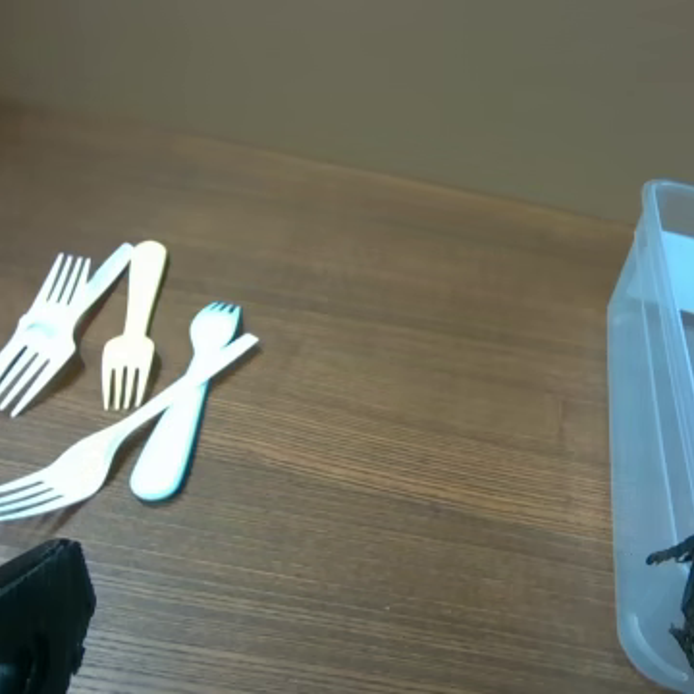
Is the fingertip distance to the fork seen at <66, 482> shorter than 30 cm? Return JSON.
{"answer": true}
